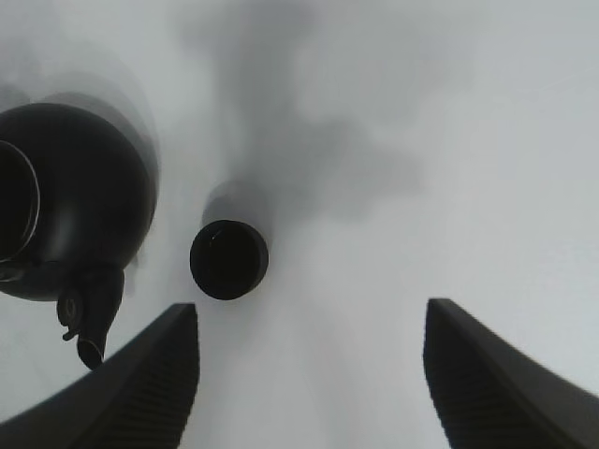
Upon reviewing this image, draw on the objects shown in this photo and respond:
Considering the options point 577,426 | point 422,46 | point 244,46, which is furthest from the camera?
point 244,46

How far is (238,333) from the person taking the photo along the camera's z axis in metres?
0.32

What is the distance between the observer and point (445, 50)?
11.17 inches

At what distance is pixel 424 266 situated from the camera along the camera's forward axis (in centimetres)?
28.5

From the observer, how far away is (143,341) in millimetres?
95

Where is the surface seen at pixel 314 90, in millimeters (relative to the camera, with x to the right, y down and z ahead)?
(10, -78, 308)

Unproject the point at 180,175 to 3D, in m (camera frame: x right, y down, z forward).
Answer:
(-0.086, -0.024, 0.338)

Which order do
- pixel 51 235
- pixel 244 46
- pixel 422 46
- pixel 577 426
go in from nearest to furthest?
1. pixel 577 426
2. pixel 51 235
3. pixel 422 46
4. pixel 244 46

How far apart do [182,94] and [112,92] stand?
0.06 meters

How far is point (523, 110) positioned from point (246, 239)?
0.18 meters

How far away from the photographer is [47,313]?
0.37m

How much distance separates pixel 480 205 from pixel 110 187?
0.725 ft

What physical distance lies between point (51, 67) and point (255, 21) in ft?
0.58

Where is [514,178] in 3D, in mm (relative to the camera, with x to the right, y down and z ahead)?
(123, -17, 271)

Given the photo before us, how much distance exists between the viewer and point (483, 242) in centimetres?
27.5

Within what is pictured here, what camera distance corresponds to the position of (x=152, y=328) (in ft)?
0.33

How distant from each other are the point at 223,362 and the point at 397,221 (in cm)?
15.4

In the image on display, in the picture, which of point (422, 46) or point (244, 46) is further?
point (244, 46)

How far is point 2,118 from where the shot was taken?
0.28 m

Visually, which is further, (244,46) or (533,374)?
(244,46)

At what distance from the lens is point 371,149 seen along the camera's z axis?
29.6 cm

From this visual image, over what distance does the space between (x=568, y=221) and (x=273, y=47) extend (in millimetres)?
211

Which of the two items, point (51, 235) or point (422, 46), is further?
point (422, 46)
